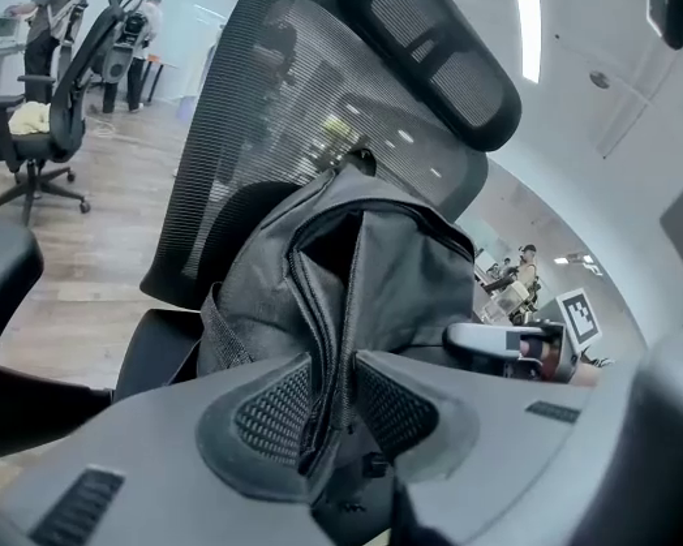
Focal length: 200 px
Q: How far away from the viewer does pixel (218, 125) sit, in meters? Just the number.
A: 0.162
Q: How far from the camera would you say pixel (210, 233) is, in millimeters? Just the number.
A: 228
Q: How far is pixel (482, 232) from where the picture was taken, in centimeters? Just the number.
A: 371.3
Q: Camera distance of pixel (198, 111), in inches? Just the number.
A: 5.6
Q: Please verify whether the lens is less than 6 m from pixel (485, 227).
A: Yep.
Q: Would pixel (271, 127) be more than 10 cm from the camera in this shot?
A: Yep.
